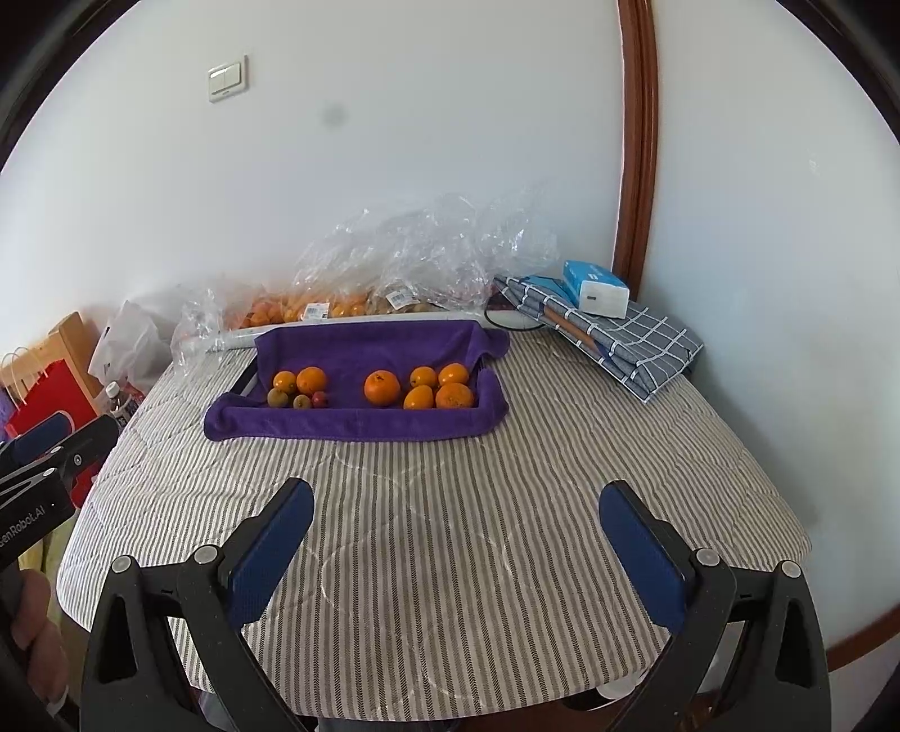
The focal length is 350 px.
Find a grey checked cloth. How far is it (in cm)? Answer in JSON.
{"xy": [645, 362], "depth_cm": 40.9}
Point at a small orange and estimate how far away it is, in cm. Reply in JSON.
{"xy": [451, 394], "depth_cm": 37.3}
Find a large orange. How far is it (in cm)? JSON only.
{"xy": [310, 379], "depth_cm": 41.0}
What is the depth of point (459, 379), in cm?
40.7
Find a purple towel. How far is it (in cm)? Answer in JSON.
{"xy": [348, 352], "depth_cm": 50.5}
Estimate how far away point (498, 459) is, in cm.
34.5
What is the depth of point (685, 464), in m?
0.321
